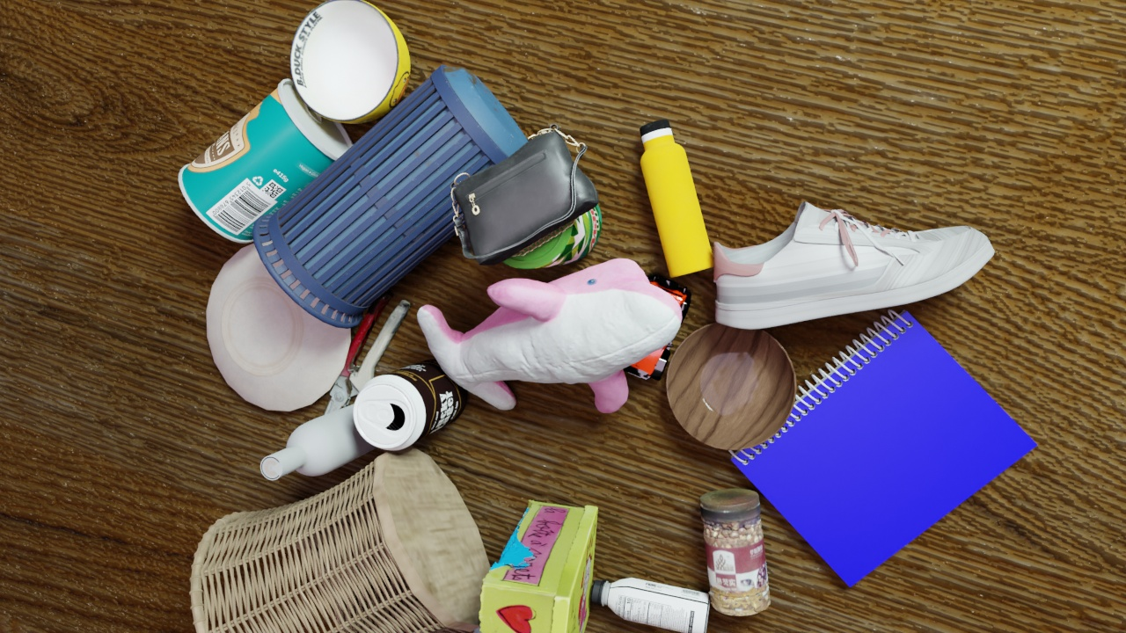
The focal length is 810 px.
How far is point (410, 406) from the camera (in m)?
0.76
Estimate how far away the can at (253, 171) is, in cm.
82.5
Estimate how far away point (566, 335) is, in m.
0.69
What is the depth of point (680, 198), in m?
0.74
